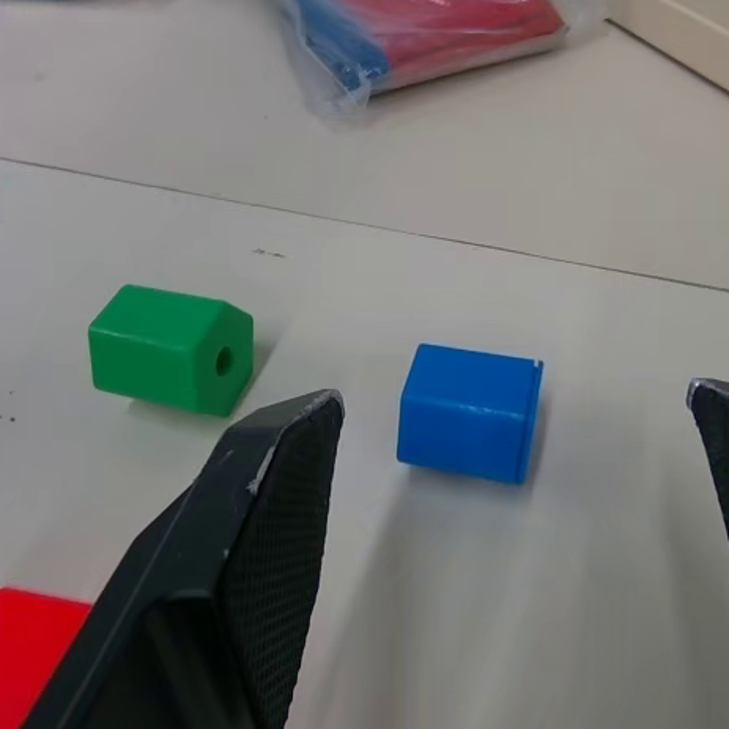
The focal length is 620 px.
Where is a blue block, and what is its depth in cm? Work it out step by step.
Pixel: (473, 413)
Endpoints: (401, 403), (536, 423)
Apparent size = sqrt((536 - 401)^2 + (423 - 403)^2) = 136 px
Actual size ≈ 2.9 cm
Distance = focal length * actual size / apparent size = 620 * 2.9 / 136 = 13.2 cm
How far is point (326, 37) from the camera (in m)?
0.260
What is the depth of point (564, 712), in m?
0.115
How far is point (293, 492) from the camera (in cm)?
7.6
